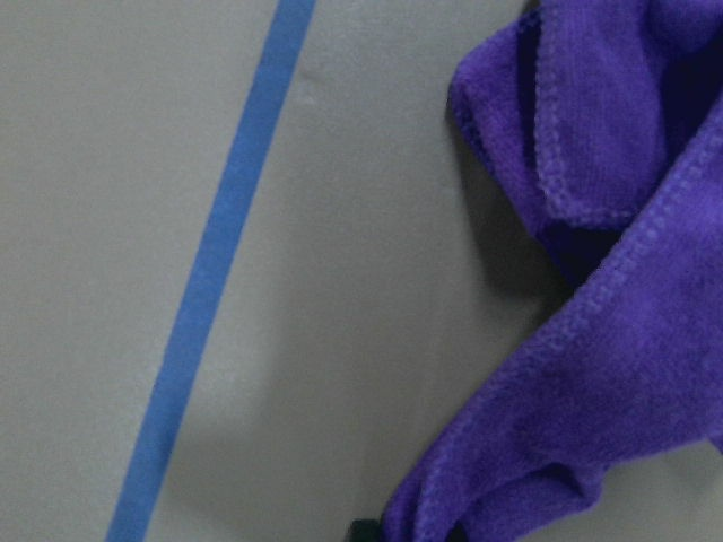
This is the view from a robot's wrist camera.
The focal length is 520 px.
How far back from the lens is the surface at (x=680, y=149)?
14 cm

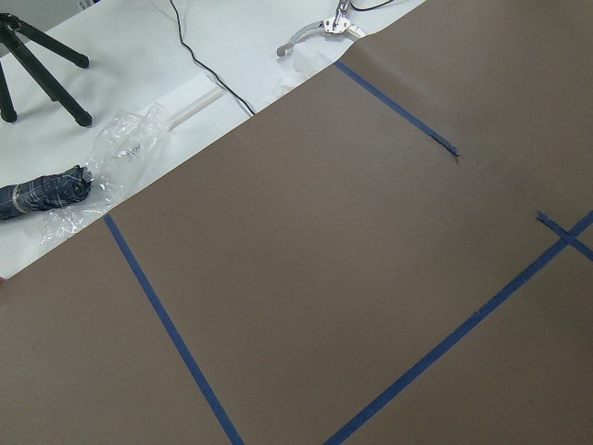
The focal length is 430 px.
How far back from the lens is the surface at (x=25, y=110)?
89 cm

